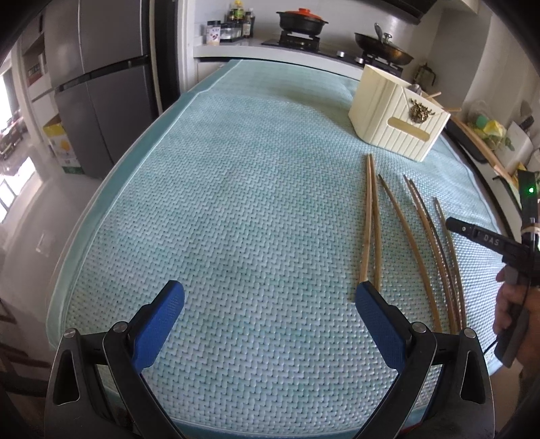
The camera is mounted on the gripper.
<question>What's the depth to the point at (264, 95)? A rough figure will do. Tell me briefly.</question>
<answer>Maybe 38 centimeters.</answer>
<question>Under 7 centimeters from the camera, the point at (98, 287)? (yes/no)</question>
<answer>no</answer>
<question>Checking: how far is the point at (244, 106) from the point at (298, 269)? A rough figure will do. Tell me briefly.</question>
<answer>~31 centimeters</answer>
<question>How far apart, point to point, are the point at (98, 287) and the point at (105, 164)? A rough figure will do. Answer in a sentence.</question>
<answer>I get 133 centimeters.</answer>
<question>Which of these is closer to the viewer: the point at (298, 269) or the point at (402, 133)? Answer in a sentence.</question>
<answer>The point at (298, 269) sits closer.</answer>
